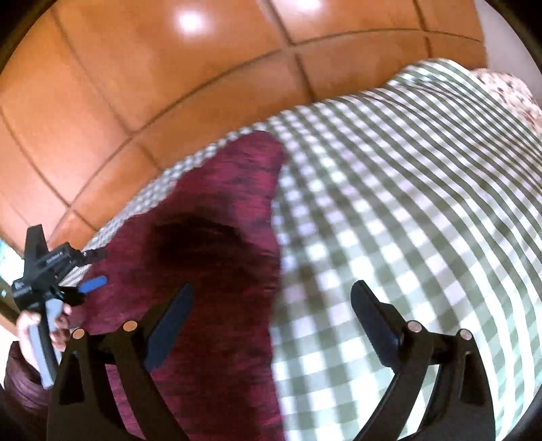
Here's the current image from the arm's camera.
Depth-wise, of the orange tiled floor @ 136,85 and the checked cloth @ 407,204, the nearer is the checked cloth.
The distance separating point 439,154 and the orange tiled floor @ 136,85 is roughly 0.551 metres.
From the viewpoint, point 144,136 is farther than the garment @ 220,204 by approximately 0.157 metres.
